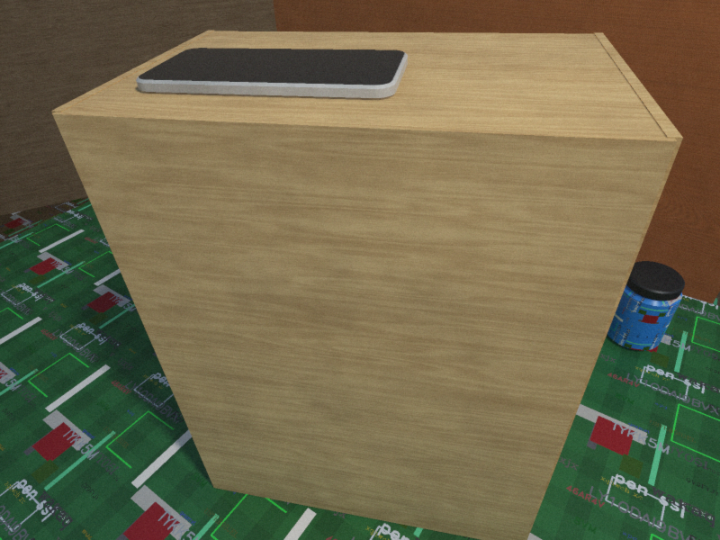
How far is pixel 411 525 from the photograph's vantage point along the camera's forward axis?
483 millimetres

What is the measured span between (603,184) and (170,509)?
510 millimetres

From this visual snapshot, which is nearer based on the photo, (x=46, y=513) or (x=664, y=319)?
(x=46, y=513)

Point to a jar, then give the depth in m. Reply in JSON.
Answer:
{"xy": [646, 306], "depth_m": 0.606}

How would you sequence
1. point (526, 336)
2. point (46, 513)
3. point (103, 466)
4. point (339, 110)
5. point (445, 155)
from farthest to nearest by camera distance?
point (103, 466)
point (46, 513)
point (526, 336)
point (339, 110)
point (445, 155)

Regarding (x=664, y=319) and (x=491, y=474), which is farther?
(x=664, y=319)

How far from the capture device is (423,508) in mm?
459

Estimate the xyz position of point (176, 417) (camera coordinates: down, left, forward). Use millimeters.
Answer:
(182, 226, 600)

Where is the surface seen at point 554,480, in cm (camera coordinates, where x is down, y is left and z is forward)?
(22.4, -20.8, 51.9)

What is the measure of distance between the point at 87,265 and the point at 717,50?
115.3 cm

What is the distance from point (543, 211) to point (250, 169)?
0.516 ft

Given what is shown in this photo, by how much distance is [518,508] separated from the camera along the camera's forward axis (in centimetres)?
42.4

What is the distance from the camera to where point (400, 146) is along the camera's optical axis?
242mm

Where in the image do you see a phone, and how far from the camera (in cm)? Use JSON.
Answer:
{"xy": [279, 73], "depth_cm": 29.0}

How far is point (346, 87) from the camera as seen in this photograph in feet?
0.882

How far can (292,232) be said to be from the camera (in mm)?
289

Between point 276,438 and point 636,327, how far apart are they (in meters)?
0.480

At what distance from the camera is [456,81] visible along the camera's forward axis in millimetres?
292

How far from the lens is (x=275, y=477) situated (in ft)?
1.577
